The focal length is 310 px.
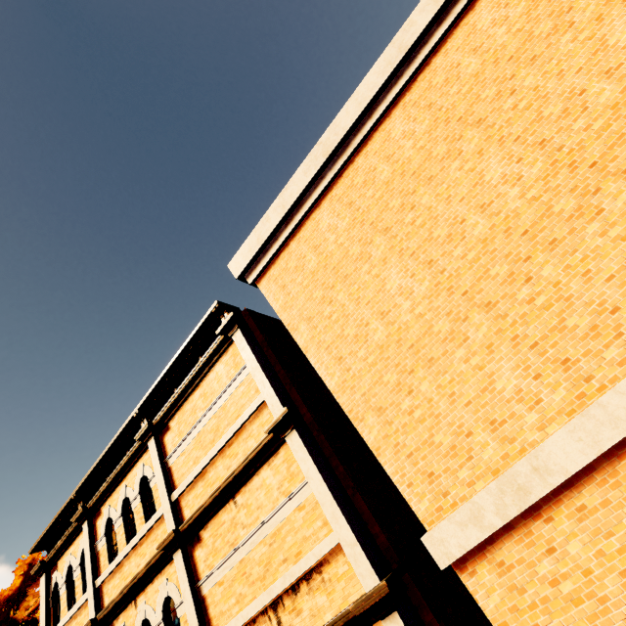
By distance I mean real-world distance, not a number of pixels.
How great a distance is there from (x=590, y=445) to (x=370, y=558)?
10.6 feet

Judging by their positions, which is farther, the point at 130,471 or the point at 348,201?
the point at 130,471

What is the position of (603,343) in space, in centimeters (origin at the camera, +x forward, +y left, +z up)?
(373, -345, -37)

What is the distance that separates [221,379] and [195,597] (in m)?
4.30

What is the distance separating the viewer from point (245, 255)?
786 cm

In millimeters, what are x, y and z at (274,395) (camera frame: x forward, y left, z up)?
(6262, 773, -1653)

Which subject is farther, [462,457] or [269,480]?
[269,480]

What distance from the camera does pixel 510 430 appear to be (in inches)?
159

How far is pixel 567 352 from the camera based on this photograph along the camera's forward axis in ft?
12.8

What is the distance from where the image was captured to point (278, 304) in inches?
281

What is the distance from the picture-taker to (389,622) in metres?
4.13

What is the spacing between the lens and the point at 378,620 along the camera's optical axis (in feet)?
14.3

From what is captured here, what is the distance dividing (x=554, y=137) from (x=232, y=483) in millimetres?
8248

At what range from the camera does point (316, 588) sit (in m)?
4.97

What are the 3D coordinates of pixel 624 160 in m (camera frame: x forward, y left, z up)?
(4.04, -4.02, 1.96)

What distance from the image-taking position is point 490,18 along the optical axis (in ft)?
18.8

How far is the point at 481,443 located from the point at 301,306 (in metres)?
4.01

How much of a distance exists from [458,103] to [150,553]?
1176cm

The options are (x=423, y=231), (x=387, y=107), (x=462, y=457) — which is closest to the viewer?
(x=462, y=457)

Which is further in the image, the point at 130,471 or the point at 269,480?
the point at 130,471

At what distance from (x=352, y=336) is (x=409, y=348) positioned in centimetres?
109

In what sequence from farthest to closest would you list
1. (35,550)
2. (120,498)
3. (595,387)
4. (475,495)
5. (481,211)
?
1. (35,550)
2. (120,498)
3. (481,211)
4. (475,495)
5. (595,387)

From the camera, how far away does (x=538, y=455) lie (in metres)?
3.74
